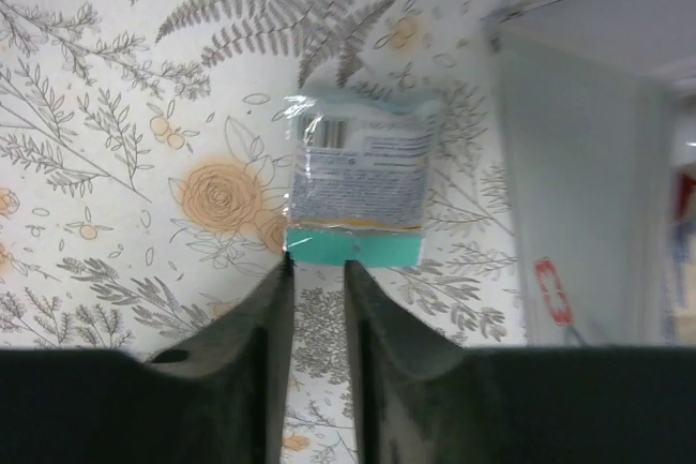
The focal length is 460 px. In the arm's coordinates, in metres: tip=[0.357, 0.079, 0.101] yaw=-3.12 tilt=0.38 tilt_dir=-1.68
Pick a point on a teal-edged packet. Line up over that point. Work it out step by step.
Teal-edged packet: pixel (318, 247)
Where the gripper would land: (311, 162)
Offset right in the picture ≈ 0.003 m
Offset up in the picture ≈ -0.055 m
Picture right, in the arm's axes = (cos(yaw), sin(yaw)) = (cos(-3.12), sin(-3.12)) = (-1.000, -0.022)
Picture up, in the arm's axes = (-sin(yaw), cos(yaw)) = (0.022, -1.000)
Move = offset right × picture right + offset up × picture up = 0.003 × (-1.000, -0.022) + (-0.055) × (0.022, -1.000) = (-0.004, 0.055) m
New position = tip + move = (0.357, 0.079) + (-0.004, 0.055) = (0.353, 0.134) m
Length of the move = √((-0.004)² + 0.055²) = 0.055 m
Lined up before moving (within 0.02 m)? 0.055 ≥ 0.02, so no
